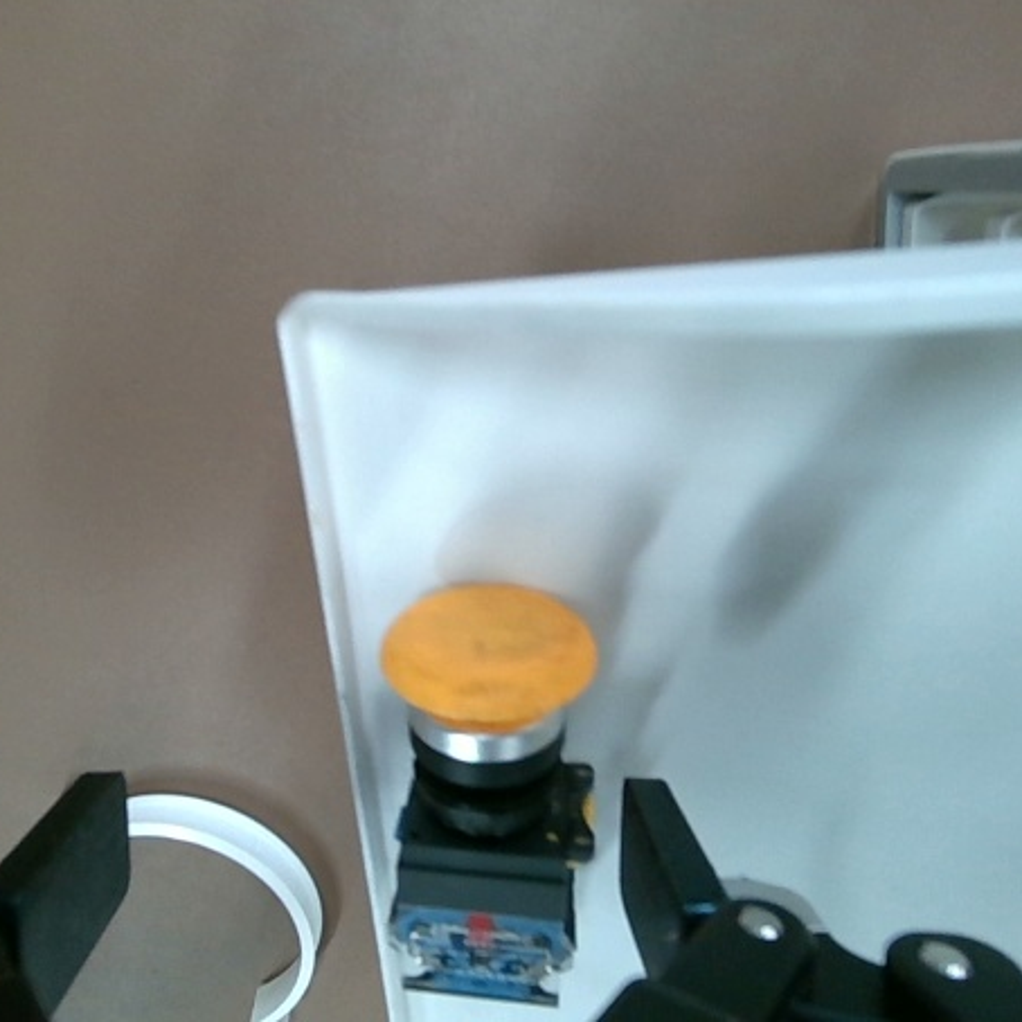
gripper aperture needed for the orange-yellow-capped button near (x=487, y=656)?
37 mm
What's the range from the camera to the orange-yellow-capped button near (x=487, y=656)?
151 mm
